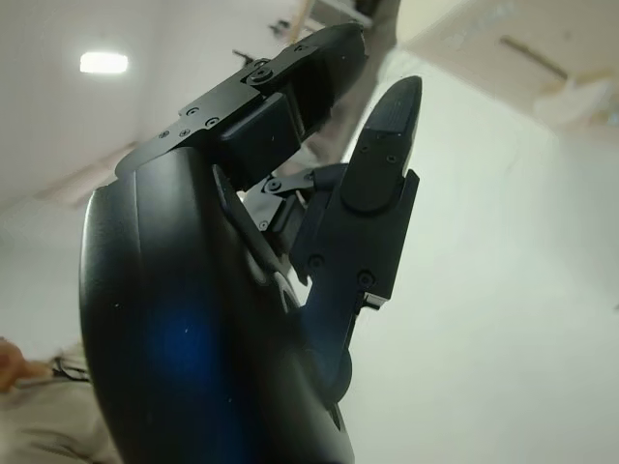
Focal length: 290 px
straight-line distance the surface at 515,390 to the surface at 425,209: 22 centimetres
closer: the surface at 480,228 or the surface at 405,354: the surface at 480,228
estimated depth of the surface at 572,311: 20 centimetres
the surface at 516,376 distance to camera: 23 centimetres
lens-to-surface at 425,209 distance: 38 centimetres
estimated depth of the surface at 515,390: 22 centimetres
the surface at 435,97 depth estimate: 43 centimetres
